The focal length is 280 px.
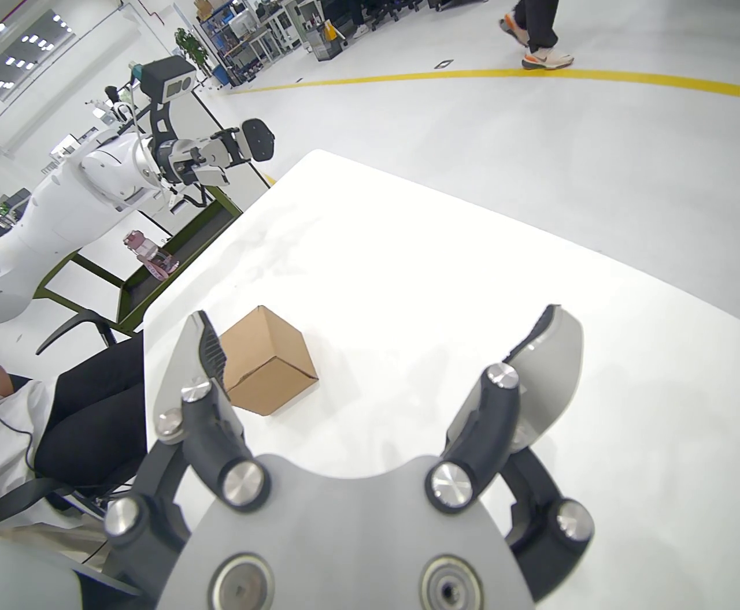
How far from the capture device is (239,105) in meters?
2.685

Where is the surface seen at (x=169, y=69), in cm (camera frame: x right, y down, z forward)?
(-24.6, -26.8, 31.6)

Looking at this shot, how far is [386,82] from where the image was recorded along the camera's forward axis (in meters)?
2.102

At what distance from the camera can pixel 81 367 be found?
0.646 m

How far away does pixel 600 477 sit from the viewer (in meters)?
0.178

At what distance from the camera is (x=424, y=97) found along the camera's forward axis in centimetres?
178.9

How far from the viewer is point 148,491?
65 millimetres

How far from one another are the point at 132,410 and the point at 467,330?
73.0 centimetres

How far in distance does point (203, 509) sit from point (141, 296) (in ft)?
3.117

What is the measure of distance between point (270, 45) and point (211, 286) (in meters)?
3.283

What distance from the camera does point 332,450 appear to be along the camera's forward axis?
27.8cm

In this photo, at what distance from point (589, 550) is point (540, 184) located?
1233 millimetres

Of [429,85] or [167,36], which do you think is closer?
[429,85]

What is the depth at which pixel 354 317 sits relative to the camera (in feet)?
1.166

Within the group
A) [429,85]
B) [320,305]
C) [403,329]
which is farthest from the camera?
[429,85]

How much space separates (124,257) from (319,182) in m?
2.578

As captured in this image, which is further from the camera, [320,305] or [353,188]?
[353,188]

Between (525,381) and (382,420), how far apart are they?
0.720ft

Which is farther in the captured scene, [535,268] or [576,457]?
[535,268]

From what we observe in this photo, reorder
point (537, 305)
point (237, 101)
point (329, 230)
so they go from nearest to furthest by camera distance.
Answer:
point (537, 305) < point (329, 230) < point (237, 101)

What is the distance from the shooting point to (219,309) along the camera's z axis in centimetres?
49.3

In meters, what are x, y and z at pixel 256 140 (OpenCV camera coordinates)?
(-0.164, -0.215, 0.398)

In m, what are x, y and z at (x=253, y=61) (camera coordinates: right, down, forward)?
(-1.167, -2.296, 2.689)
